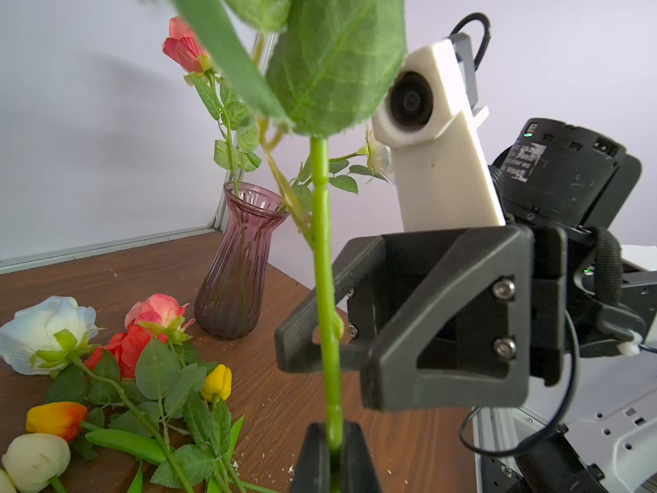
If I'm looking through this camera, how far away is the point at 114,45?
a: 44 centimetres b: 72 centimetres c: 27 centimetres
a
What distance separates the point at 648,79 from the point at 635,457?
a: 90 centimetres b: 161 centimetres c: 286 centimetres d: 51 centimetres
d
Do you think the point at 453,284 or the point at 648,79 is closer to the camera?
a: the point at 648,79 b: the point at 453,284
b
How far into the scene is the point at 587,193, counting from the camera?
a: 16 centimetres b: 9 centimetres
a
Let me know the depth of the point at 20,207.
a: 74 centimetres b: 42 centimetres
b
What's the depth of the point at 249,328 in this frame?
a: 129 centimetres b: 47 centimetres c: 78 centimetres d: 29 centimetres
b
